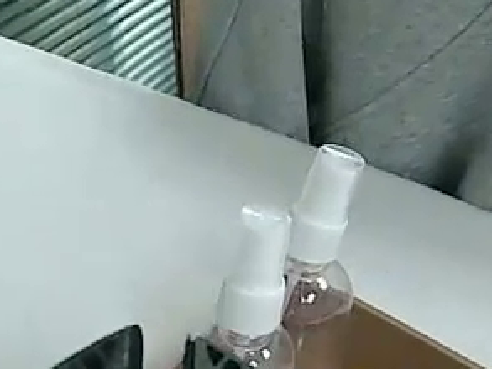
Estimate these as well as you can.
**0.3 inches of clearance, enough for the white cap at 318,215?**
no

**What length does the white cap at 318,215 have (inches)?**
2 inches

